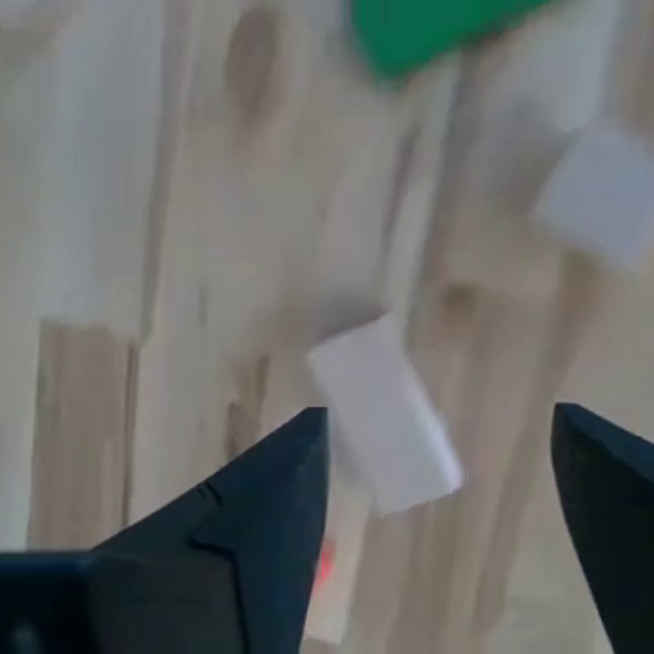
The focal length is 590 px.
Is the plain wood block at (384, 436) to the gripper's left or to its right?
left

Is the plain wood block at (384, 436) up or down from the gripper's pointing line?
down

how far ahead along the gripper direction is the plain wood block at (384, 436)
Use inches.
2.9

